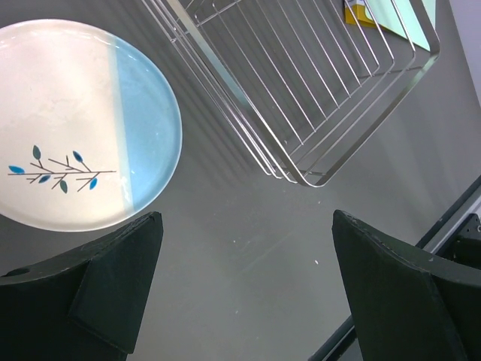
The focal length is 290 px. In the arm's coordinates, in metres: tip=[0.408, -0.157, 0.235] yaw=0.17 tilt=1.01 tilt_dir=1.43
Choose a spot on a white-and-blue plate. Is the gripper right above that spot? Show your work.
White-and-blue plate: at (91, 127)
Going straight down, the gripper lands at: (167, 209)
Offset right in the picture ≈ -0.082 m
Offset up in the picture ≈ 0.086 m
Picture right, in the arm's axes = (cos(yaw), sin(yaw)) = (cos(0.17), sin(0.17)) = (0.986, 0.169)
Picture up, in the arm's axes = (-sin(yaw), cos(yaw)) = (-0.169, 0.986)
Move = offset right × picture right + offset up × picture up = -0.082 × (0.986, 0.169) + 0.086 × (-0.169, 0.986) = (-0.095, 0.071) m
Target = tip + move = (0.408, -0.157) + (-0.095, 0.071) = (0.313, -0.086) m
Length of the move = √((-0.095)² + 0.071²) = 0.119 m
Lined up (within 0.02 m)? 0.119 ≥ 0.02, so no
